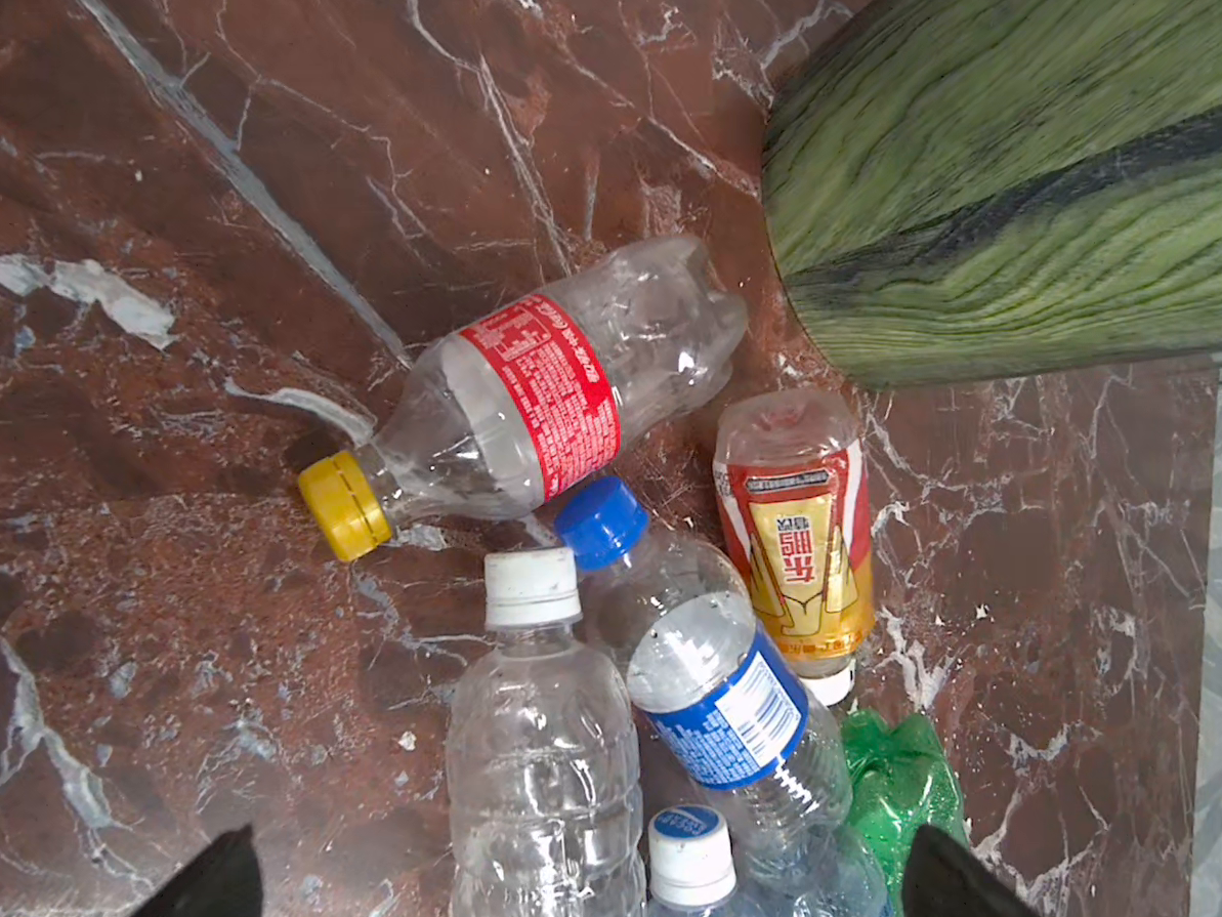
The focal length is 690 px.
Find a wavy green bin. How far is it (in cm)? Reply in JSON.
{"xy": [1194, 120], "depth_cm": 21.6}
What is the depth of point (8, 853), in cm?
17.8
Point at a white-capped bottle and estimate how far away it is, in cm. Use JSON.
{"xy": [546, 817], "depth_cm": 20.0}
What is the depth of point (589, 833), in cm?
20.3
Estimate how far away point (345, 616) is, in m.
0.23
